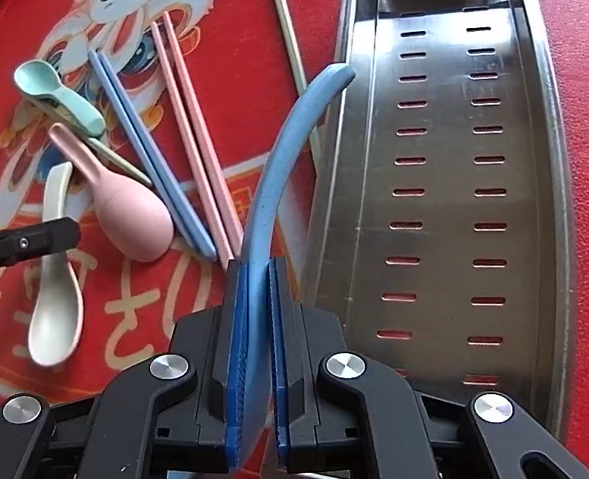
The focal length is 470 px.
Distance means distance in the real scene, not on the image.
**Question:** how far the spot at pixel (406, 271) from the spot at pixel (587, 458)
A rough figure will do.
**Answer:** 11cm

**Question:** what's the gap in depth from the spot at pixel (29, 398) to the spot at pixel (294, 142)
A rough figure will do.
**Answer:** 6cm

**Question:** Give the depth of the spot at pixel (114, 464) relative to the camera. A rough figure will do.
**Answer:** 6cm

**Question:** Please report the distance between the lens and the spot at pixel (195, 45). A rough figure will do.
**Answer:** 30cm

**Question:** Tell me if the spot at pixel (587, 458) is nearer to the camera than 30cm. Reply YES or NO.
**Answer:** YES

